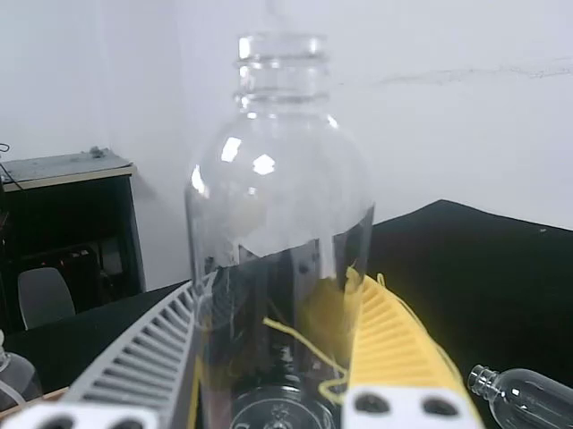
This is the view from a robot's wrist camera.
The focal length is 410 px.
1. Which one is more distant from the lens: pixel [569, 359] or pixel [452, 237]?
pixel [452, 237]
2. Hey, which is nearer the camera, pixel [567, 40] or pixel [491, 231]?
pixel [567, 40]
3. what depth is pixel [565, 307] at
~0.344 m
